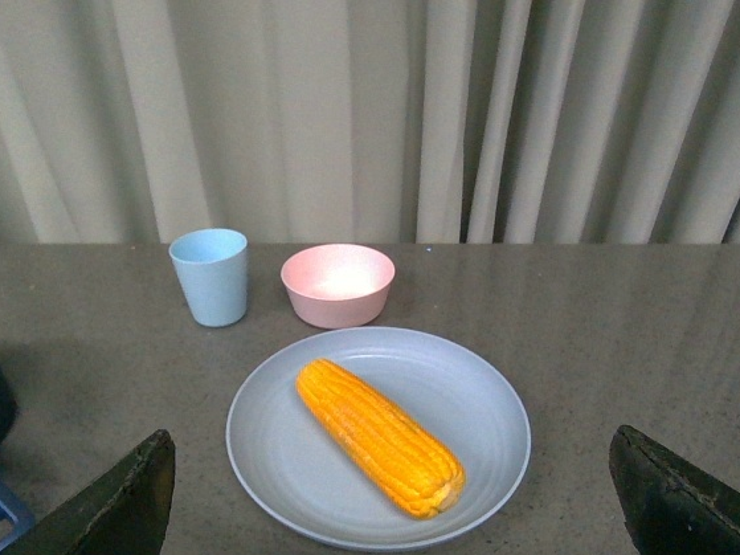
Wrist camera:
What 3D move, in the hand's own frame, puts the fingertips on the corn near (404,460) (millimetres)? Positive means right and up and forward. [28, -175, 173]
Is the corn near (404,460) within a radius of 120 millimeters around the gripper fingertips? no
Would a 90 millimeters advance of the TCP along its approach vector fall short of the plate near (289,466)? yes
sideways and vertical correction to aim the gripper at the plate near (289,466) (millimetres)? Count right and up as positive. [-51, -212]
